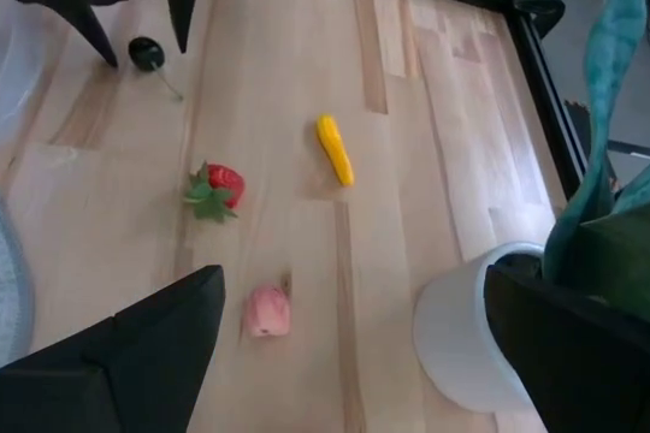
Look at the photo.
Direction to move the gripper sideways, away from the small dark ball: right.
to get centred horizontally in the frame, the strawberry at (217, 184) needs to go right.
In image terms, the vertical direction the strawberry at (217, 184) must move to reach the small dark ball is up.
